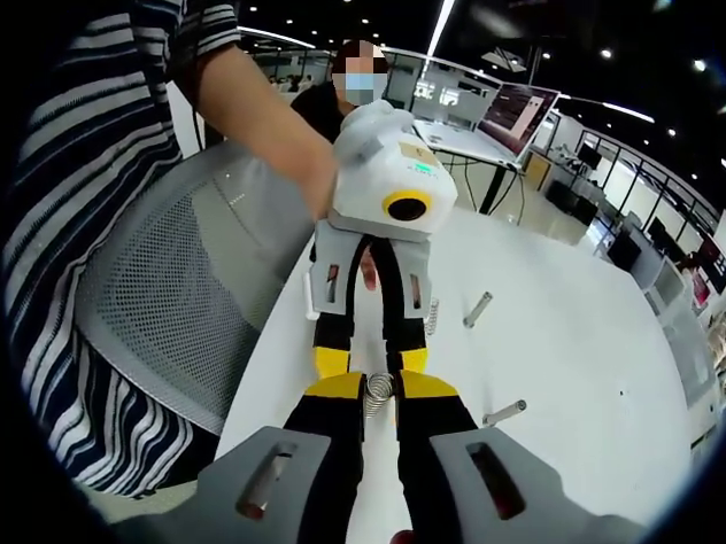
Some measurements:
Question: The spot at 532,355 or the spot at 566,328: which one is nearer the camera? Reply in plain English.
Answer: Looking at the spot at 532,355 and the spot at 566,328, the camera sits closer to the spot at 532,355.

Question: How far does the camera sit from the spot at 298,211? Roughly is fine. Reply in plain English.
Answer: From where the picture was taken, the spot at 298,211 is about 39 centimetres away.

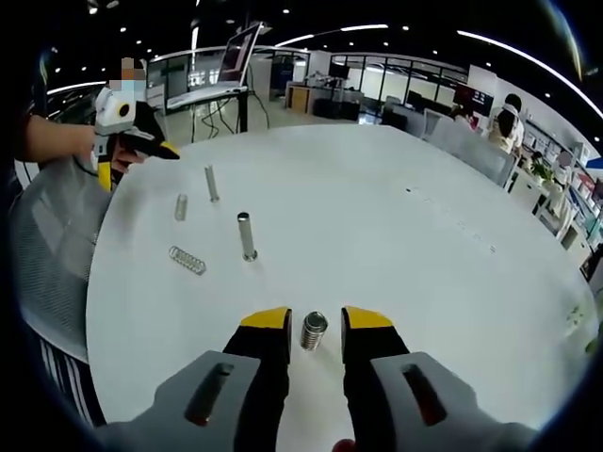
Question: The spot at 431,314 or the spot at 155,254: which one is nearer the camera? Reply in plain English.
Answer: Looking at the spot at 431,314 and the spot at 155,254, the camera sits closer to the spot at 431,314.

Question: How far does the camera sit from the spot at 465,234? Roughly is fine. Reply in plain English.
Answer: From where the picture was taken, the spot at 465,234 is about 28 centimetres away.

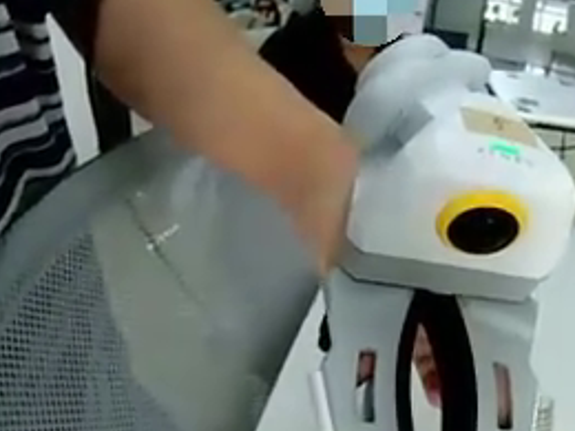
Question: The spot at 396,155 or the spot at 211,186: which one is nearer the camera? Reply in plain English.
Answer: Looking at the spot at 396,155 and the spot at 211,186, the camera sits closer to the spot at 396,155.

Question: How far does the camera sit from the spot at 162,197? Roughly is fine. Reply in plain English.
Answer: From where the picture was taken, the spot at 162,197 is about 34 centimetres away.

